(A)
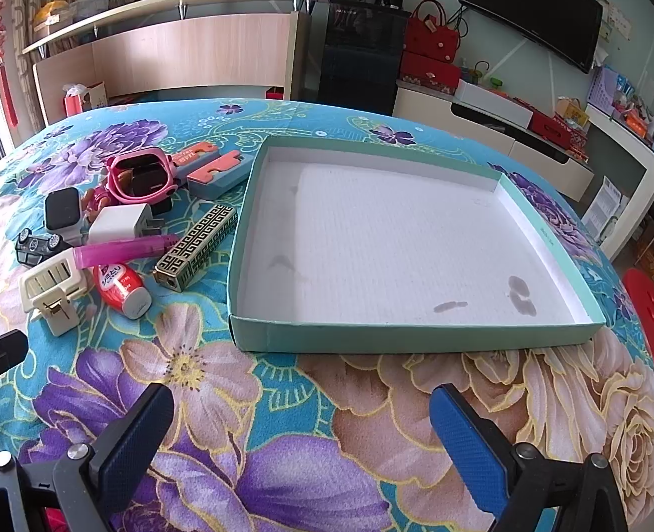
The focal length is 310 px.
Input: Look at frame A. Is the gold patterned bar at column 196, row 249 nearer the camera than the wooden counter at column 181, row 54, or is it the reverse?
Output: the gold patterned bar
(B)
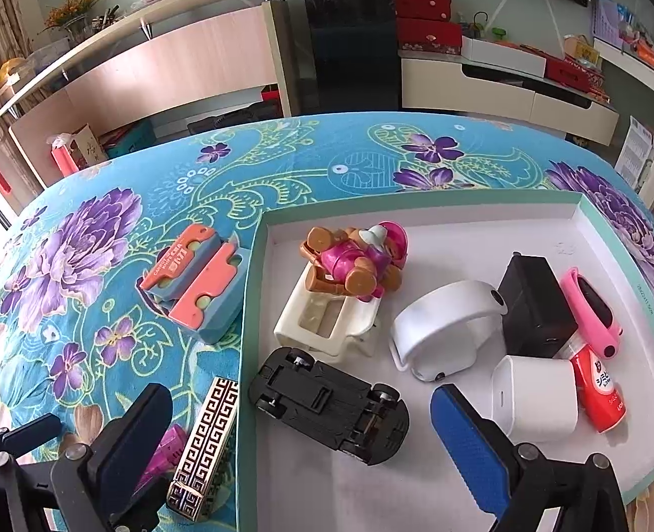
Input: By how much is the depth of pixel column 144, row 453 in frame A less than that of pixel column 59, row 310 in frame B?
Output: 0.141m
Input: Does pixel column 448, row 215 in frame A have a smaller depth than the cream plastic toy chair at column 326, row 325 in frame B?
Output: no
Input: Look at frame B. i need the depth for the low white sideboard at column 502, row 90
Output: 1.018m
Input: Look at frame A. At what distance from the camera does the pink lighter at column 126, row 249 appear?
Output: 0.175m
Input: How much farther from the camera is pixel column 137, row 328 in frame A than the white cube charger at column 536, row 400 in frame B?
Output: 0.047m
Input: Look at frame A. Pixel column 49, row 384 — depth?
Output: 0.116m
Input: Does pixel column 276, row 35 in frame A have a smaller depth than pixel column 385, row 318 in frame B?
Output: no
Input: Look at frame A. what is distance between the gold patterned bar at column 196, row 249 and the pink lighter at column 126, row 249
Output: 0.050m
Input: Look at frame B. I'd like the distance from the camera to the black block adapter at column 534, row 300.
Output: 0.132m
